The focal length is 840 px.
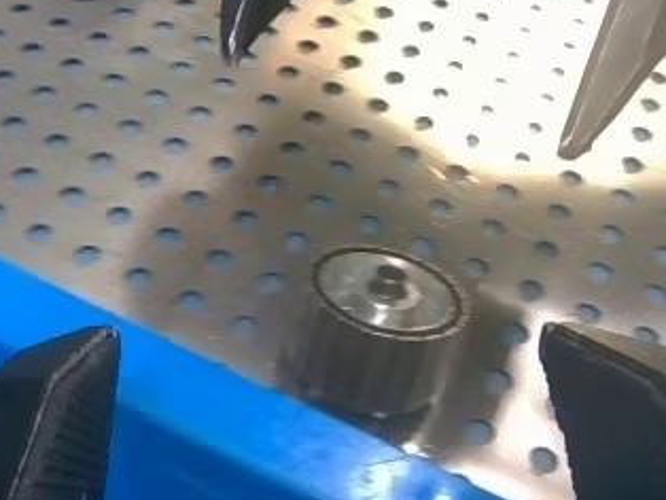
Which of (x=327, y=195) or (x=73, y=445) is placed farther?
(x=327, y=195)

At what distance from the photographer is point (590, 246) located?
22.0cm

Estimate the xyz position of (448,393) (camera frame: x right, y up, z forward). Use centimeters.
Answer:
(2.5, -3.2, 18.5)

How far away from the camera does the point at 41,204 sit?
0.693 ft

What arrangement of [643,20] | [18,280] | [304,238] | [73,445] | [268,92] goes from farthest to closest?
[268,92], [304,238], [643,20], [18,280], [73,445]

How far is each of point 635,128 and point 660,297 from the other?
2.45 inches

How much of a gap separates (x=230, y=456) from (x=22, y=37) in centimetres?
19.1

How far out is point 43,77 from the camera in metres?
0.244

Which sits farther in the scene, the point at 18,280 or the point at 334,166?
the point at 334,166

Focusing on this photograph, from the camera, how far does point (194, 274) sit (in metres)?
0.200

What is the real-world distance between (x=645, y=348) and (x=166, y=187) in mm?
151

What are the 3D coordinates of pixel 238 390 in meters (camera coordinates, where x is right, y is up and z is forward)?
(-0.014, -0.021, 0.119)

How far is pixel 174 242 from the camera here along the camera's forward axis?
0.684 ft

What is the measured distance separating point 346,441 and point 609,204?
0.462 ft

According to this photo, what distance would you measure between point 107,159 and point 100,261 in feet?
0.127

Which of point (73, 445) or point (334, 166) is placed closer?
point (73, 445)

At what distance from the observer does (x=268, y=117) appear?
0.792ft

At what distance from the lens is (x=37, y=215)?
0.209 m

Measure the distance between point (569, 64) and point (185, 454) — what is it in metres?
0.203

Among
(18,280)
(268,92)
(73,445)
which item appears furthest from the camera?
(268,92)

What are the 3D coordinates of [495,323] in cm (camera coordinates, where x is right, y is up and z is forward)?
(3.8, -1.8, 20.0)

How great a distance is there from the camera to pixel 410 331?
176mm

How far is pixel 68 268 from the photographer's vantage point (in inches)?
7.81
